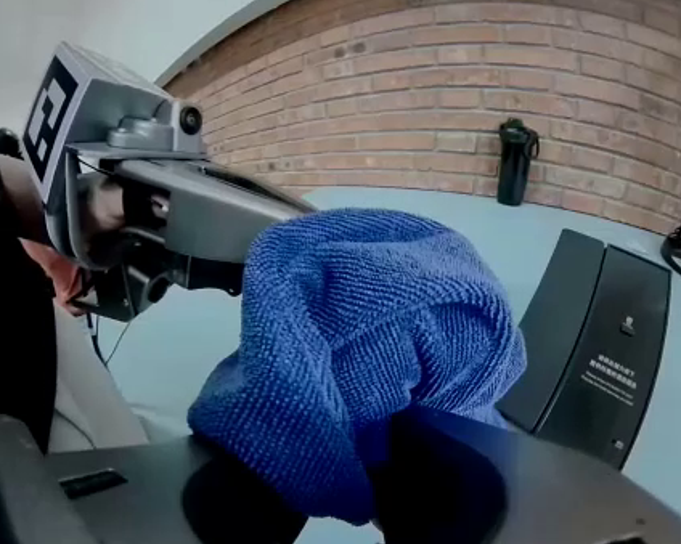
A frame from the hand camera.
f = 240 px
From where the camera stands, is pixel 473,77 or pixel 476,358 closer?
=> Pixel 476,358.
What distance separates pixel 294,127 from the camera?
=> Approximately 84.2 cm.
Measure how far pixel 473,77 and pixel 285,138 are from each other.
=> Approximately 69.2 cm.
